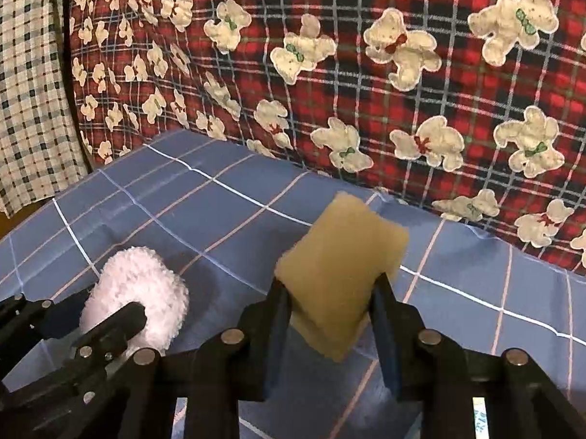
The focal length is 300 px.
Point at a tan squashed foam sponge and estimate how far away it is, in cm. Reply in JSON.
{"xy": [339, 261], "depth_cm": 11.5}
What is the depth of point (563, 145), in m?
0.20
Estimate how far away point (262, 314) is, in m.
0.09
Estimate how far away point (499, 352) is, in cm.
19.4
